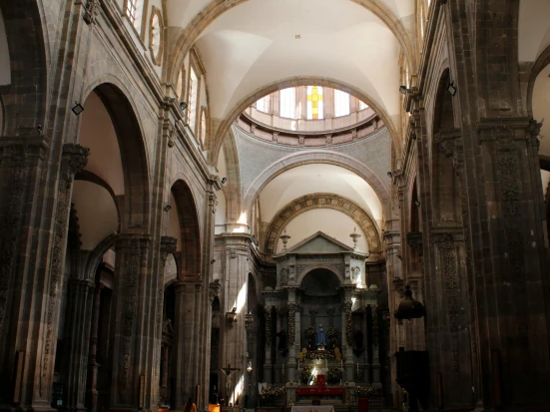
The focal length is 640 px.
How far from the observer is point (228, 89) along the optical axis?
25783 mm

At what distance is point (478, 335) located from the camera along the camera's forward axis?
995cm

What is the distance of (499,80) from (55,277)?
8449 mm

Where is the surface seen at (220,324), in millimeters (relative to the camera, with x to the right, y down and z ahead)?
(-2613, 5665, 30635)

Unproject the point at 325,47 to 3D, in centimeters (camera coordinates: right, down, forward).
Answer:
(196, -610, 2475)

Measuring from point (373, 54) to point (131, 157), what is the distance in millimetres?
11044

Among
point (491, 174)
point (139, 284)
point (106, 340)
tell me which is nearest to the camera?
point (491, 174)

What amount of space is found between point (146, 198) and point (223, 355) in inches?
569

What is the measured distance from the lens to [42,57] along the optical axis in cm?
1182

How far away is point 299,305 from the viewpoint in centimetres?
3741

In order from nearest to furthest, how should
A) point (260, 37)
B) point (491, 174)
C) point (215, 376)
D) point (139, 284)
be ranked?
point (491, 174), point (139, 284), point (260, 37), point (215, 376)

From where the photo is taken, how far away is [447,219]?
16.7 meters

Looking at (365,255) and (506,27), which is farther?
(365,255)

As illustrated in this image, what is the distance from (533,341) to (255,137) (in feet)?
85.3

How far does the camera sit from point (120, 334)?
54.2 feet

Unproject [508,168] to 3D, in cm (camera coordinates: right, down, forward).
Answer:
(380, -62, 1036)

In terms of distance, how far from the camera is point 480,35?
10.9m

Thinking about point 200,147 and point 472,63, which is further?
point 200,147

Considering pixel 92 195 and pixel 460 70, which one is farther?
pixel 92 195

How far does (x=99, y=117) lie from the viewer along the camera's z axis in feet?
58.8

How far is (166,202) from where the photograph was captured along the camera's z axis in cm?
1888

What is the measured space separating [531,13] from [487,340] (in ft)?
19.3

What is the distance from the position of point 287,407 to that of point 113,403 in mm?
18552
